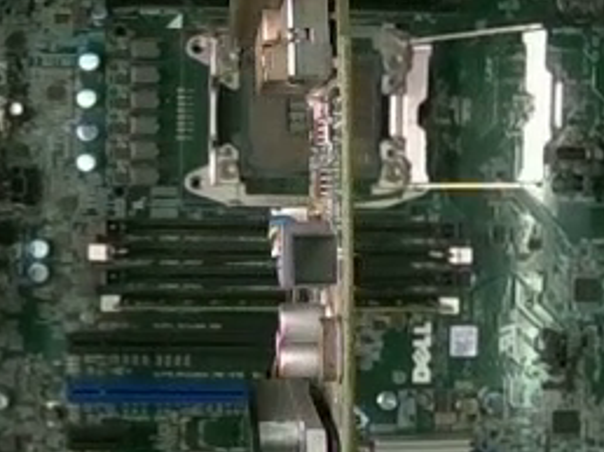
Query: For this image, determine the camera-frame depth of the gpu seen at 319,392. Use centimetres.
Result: 15.3 cm or so.
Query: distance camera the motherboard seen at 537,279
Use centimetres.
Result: Estimated at 40.5 cm.
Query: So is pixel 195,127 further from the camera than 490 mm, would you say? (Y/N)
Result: N.
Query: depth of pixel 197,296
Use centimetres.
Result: 38.7 cm or so.
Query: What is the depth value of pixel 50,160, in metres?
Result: Estimated at 0.384 m.
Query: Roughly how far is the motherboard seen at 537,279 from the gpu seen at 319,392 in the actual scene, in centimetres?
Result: Around 27.0 cm, point to point.
